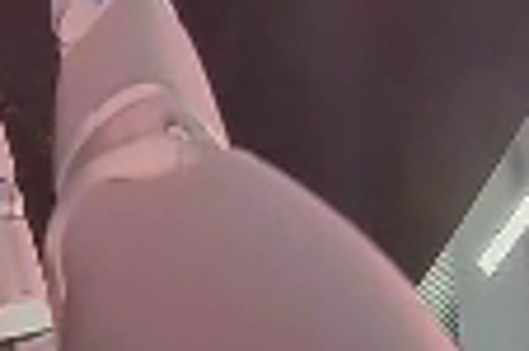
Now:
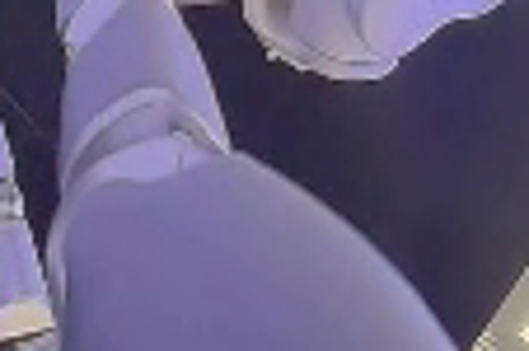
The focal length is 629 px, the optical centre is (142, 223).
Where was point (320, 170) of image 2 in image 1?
[270, 103]
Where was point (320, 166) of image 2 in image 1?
[270, 98]
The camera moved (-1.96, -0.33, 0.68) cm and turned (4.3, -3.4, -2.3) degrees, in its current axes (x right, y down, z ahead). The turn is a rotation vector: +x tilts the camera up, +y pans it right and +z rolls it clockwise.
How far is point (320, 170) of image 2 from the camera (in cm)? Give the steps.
Match in image 1: (270, 103)
Lens distortion: too large to triangulate
Estimated depth ≈ 115.6 cm
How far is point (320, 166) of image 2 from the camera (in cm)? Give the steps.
Match in image 1: (270, 98)
Lens distortion: too large to triangulate
Estimated depth ≈ 115.5 cm
